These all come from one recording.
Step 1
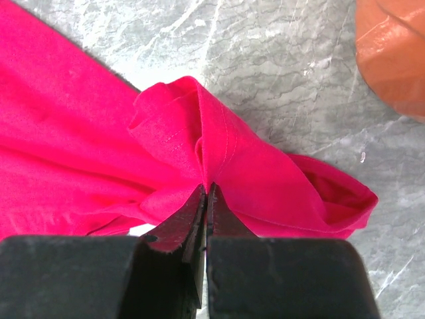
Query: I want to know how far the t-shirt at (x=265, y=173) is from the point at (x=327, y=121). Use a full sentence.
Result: A string stretched from the t-shirt at (x=265, y=173) to the point at (x=327, y=121) would measure 86 millimetres.
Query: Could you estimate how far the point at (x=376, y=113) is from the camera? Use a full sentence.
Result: The range from the camera to the point at (x=376, y=113) is 209 millimetres.
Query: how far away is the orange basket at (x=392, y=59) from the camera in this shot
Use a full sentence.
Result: The orange basket at (x=392, y=59) has a depth from the camera of 139 millimetres.
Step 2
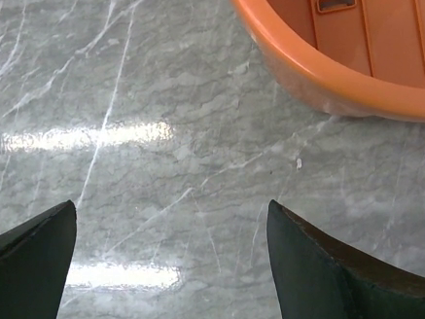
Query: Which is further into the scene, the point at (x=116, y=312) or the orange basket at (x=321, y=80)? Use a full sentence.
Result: Between the point at (x=116, y=312) and the orange basket at (x=321, y=80), the greater distance from the camera belongs to the point at (x=116, y=312).
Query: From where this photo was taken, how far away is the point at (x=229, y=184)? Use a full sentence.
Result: The photo places the point at (x=229, y=184) at a depth of 295 millimetres.
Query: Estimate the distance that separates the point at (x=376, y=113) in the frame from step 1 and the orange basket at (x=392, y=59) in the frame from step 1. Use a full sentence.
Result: The estimated distance from the orange basket at (x=392, y=59) in the frame from step 1 to the point at (x=376, y=113) in the frame from step 1 is 80 millimetres.
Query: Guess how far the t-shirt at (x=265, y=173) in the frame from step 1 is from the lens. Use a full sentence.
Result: The z-distance from the camera to the t-shirt at (x=265, y=173) in the frame from step 1 is 167 millimetres.
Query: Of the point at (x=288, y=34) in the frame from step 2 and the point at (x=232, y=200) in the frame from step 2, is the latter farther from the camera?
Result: Yes
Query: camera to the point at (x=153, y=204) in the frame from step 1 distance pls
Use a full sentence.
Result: The camera is separated from the point at (x=153, y=204) in the frame from step 1 by 225 millimetres.
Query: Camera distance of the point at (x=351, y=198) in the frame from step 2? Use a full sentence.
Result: The depth of the point at (x=351, y=198) in the frame from step 2 is 285 millimetres.
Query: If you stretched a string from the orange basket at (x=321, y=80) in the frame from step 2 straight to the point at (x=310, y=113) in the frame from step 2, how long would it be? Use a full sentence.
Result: The distance from the orange basket at (x=321, y=80) in the frame from step 2 to the point at (x=310, y=113) in the frame from step 2 is 169 millimetres.
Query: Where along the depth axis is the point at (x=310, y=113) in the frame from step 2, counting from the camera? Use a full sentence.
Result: The point at (x=310, y=113) in the frame from step 2 sits 288 millimetres from the camera.
